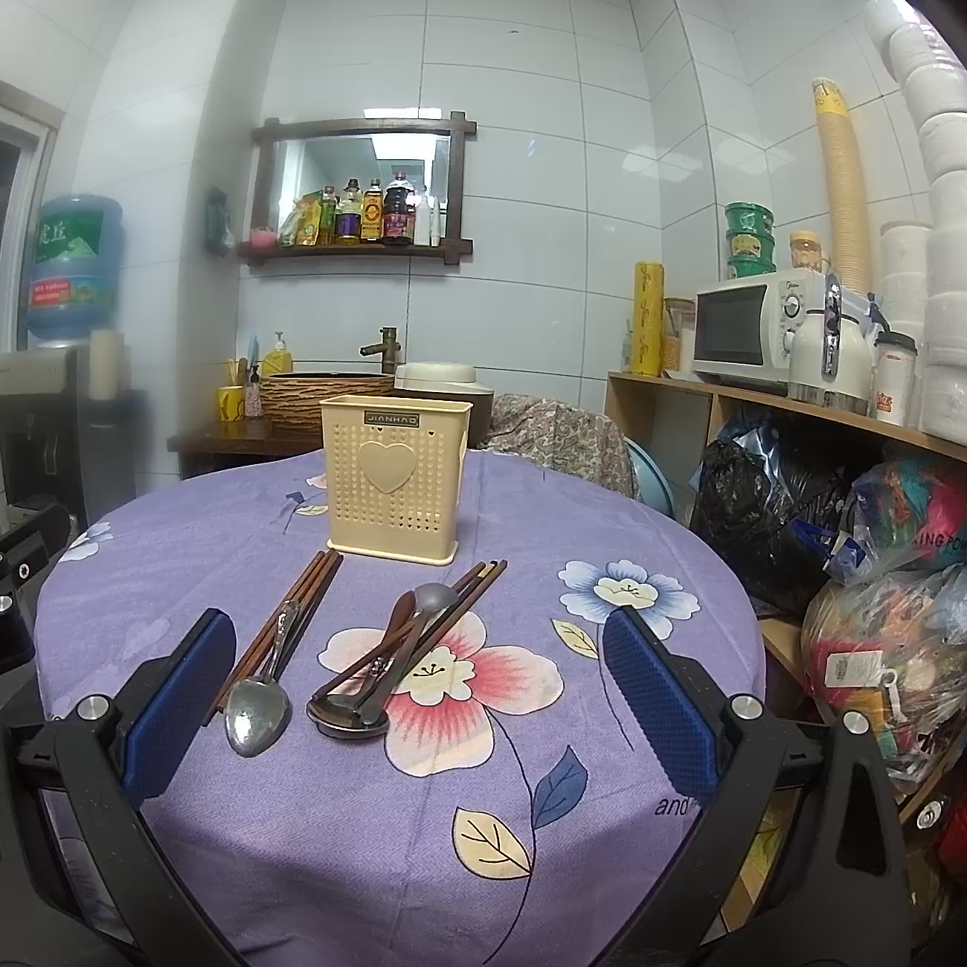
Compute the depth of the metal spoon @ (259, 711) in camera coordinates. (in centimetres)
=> 23.0 centimetres
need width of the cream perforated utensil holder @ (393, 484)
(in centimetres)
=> 13.1 centimetres
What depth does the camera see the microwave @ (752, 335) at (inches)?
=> 30.7 inches
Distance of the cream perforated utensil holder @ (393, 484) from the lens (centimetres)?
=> 43.6 centimetres
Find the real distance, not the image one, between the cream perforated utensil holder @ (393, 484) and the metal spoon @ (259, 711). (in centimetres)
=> 25.3 centimetres
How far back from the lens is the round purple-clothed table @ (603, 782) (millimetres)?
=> 191 millimetres
